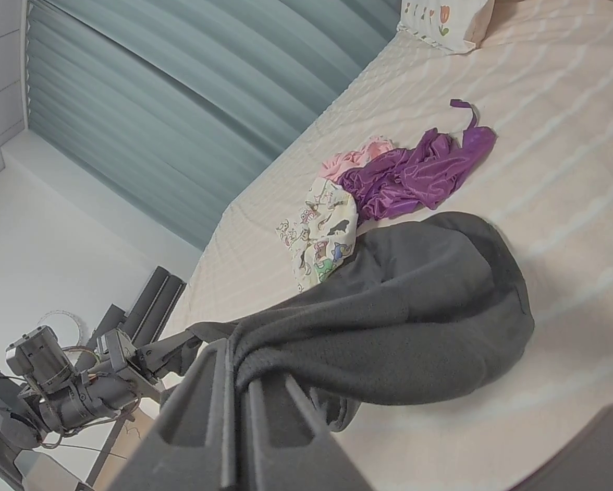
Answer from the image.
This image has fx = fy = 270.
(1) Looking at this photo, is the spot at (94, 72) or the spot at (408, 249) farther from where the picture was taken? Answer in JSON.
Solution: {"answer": "spot at (94, 72)"}
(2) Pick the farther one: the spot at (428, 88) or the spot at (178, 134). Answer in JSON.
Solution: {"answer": "spot at (178, 134)"}
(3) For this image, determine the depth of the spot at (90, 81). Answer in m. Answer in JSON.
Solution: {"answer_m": 1.50}
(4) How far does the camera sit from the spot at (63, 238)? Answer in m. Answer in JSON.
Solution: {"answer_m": 2.25}
